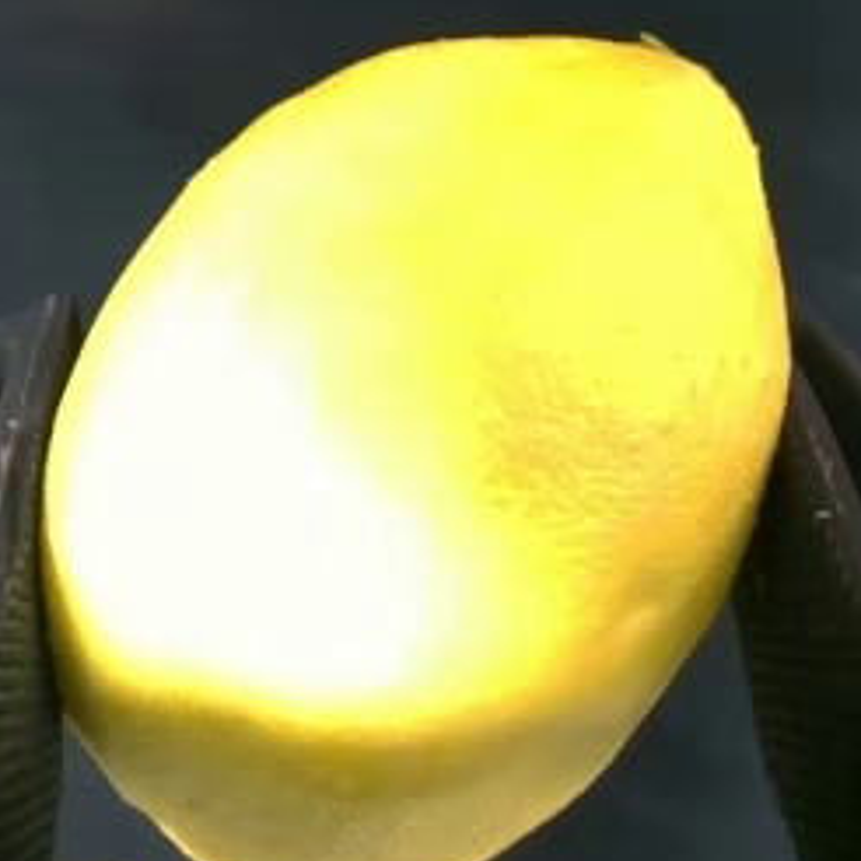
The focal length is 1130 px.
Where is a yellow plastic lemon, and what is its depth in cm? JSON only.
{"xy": [425, 400], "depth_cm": 8.1}
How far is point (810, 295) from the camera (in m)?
0.175
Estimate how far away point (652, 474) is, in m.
0.086
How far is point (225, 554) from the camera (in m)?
0.085
